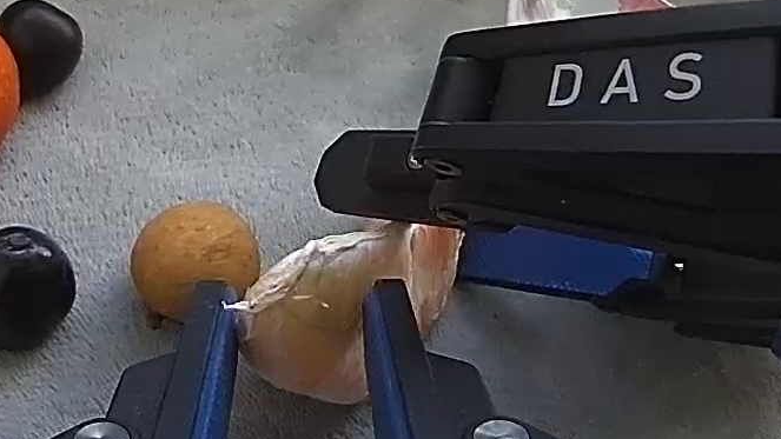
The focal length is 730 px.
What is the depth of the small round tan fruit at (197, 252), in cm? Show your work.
Actual size: about 2.6 cm
Edge pixels: (133, 282), (250, 229)
Size in the image = sqrt((250 - 133)^2 + (282 - 229)^2) = 128 px
Distance = focal length * actual size / size in the image = 730 * 2.6 / 128 = 14.8 cm
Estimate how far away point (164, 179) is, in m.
0.177
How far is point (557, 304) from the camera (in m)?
0.195
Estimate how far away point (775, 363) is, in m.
0.205
